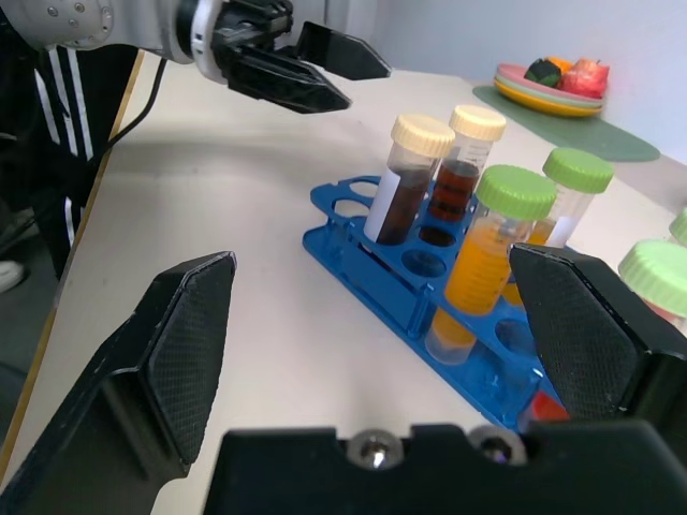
Does the spot at pixel [670, 268] lie farther from the camera than the spot at pixel [568, 65]? Answer: no
If I'm looking through this camera, how far away is the spot at pixel [25, 410]? Answer: 19.3cm
Tell me if the spot at pixel [274, 208] is nearer to the camera than 50cm. Answer: yes
Is it more than 10cm from the camera to the spot at pixel [147, 402]? Answer: no
Measure the straight-line distance from the spot at pixel [496, 400] to the spot at pixel [25, 410]. Answer: 23.6cm
Is it more than 10cm from the camera to the spot at pixel [496, 400]? Answer: yes
I want to know how far the spot at pixel [207, 43] is from the camera. Answer: 26.2cm
